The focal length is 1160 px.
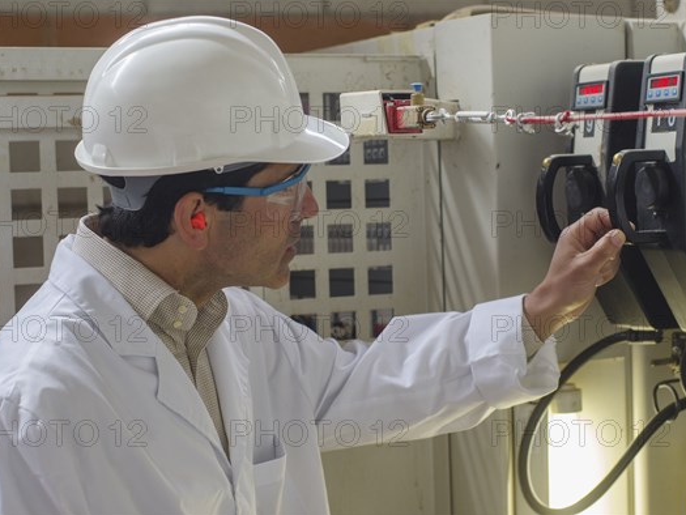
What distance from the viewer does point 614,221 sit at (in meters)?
1.48

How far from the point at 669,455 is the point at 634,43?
0.65m

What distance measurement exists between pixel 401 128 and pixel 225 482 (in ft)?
1.86

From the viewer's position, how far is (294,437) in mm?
1567

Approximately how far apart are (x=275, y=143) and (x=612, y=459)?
0.79m

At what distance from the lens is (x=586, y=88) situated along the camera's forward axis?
1.62m

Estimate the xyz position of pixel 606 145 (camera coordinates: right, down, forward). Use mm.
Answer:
(361, -153, 1579)

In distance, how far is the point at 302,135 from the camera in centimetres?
140

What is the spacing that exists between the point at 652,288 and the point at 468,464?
0.41 metres

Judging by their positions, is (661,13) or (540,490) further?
(661,13)

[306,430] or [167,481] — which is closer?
[167,481]

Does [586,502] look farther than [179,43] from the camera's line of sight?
Yes

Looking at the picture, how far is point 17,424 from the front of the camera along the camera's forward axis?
3.85ft

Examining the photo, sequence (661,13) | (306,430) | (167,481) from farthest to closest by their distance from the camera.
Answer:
(661,13) > (306,430) > (167,481)

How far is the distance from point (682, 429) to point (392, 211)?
0.58 m

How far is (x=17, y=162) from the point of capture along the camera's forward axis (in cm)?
195

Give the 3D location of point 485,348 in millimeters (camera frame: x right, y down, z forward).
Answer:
(190, 121, 1543)

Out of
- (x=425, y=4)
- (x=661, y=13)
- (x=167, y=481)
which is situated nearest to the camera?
(x=167, y=481)

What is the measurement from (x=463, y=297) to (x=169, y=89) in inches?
25.6

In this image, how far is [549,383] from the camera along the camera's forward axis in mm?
1542

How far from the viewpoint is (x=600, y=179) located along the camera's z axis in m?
1.59

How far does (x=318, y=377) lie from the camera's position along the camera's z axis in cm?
163

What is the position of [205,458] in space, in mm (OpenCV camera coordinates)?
(-157, 229, 1323)
